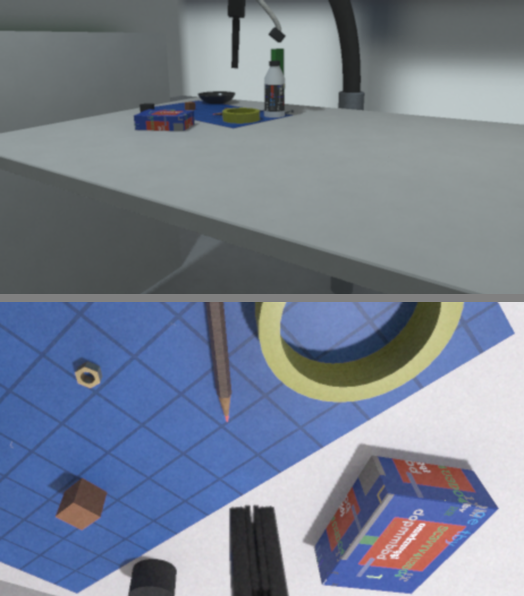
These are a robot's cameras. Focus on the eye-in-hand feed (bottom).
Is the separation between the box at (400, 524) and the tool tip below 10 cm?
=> No
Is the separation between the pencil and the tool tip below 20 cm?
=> Yes
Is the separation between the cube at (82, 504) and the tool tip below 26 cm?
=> Yes
